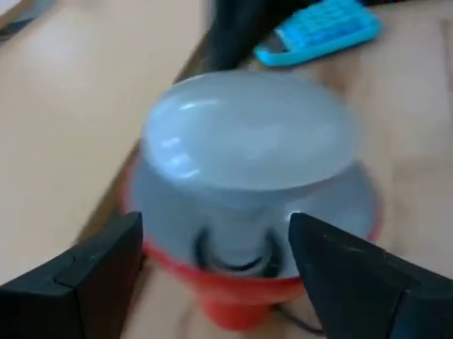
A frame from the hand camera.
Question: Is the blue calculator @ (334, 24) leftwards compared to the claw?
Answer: No.

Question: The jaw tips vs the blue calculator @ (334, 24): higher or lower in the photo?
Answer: Lower.

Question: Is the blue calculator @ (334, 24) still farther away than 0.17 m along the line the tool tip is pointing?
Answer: Yes.

